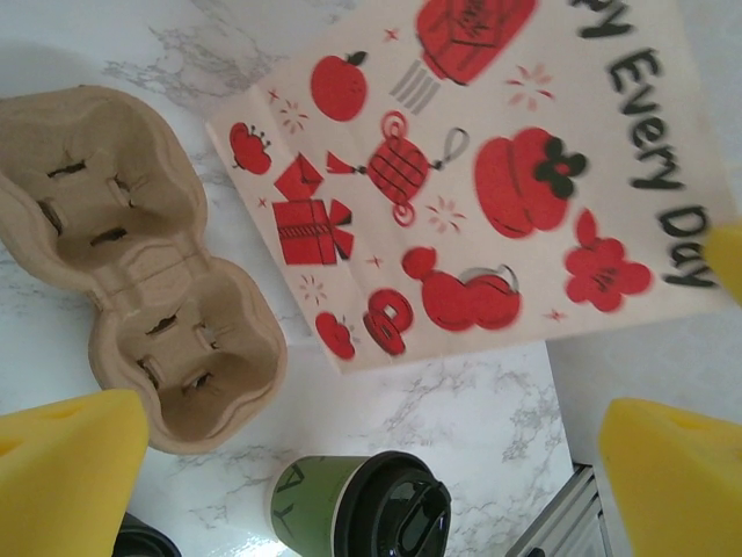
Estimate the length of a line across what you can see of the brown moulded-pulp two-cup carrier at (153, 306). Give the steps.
Real span ≈ 21.2 cm
Edge pixels: (36, 94), (226, 439)
Span in the image = sqrt((226 - 36)^2 + (439 - 94)^2) = 394 px
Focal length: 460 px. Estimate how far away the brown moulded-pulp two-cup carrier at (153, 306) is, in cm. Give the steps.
Distance from the camera = focal length * real span / span in the image = 460 * 21.2 / 394 = 24.8 cm
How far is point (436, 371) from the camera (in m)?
0.503
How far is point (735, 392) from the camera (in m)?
0.598
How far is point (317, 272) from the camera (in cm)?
32.6
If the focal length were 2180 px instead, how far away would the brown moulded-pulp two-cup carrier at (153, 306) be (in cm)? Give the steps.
Distance from the camera = focal length * real span / span in the image = 2180 * 21.2 / 394 = 117.3 cm
